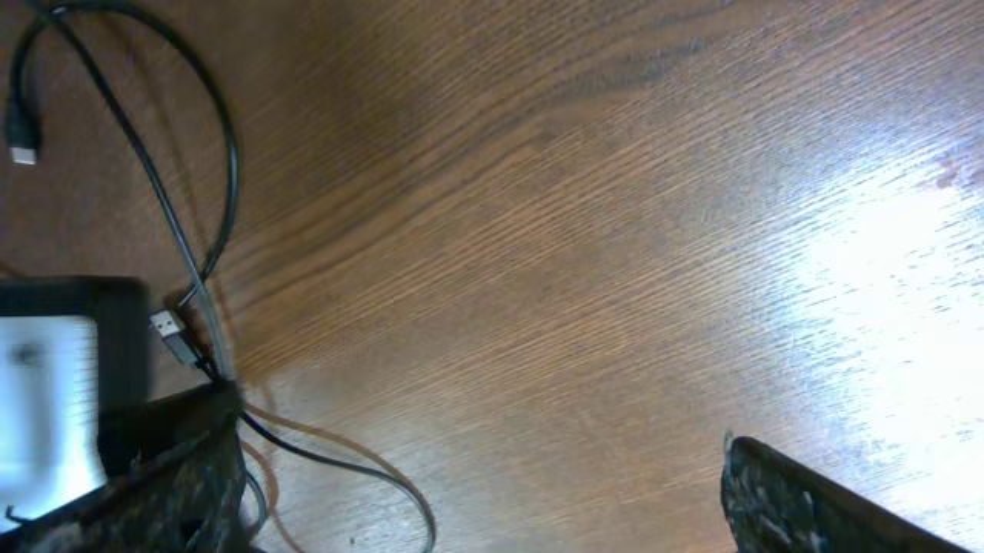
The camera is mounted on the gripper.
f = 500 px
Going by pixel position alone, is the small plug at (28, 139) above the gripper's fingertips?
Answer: yes
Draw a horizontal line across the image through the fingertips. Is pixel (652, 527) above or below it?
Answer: below
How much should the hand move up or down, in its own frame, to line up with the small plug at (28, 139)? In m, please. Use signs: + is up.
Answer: 0.036
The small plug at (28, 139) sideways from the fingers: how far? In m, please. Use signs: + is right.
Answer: -0.202
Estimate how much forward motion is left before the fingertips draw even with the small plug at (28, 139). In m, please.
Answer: 0.149
